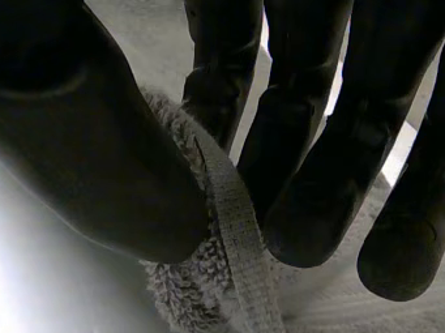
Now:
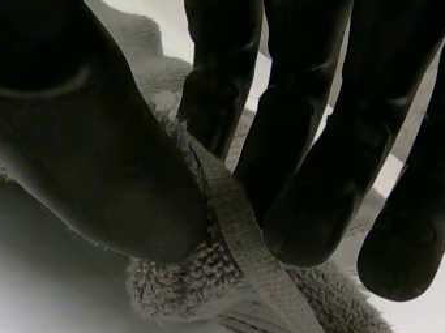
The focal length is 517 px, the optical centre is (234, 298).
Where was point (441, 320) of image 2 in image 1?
out of view
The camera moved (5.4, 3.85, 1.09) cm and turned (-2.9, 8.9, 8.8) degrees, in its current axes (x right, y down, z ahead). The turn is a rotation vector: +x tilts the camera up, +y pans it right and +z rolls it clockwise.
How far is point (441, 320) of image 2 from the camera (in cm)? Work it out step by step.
In image 1: out of view, so can't triangulate
Estimated depth: about 38.0 cm
